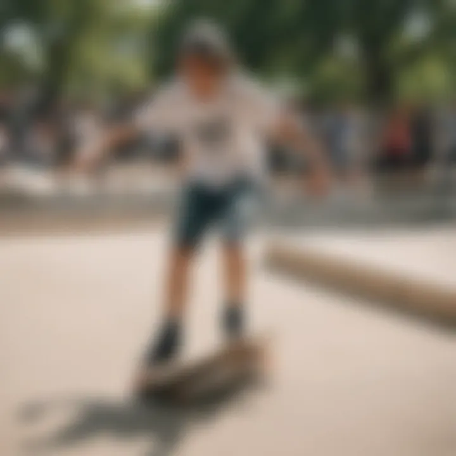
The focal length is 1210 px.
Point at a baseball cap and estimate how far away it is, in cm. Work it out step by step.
Pixel: (206, 41)
Edges: (184, 31), (232, 52)
Span in the image = √((232 - 184)² + (52 - 31)²) = 52 px
Real span ≈ 21.6 cm
Distance from the camera = focal length · real span / span in the image = 1210 · 21.6 / 52 = 502.6 cm
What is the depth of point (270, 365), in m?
5.331
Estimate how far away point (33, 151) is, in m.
6.095
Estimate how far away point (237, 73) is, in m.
5.043
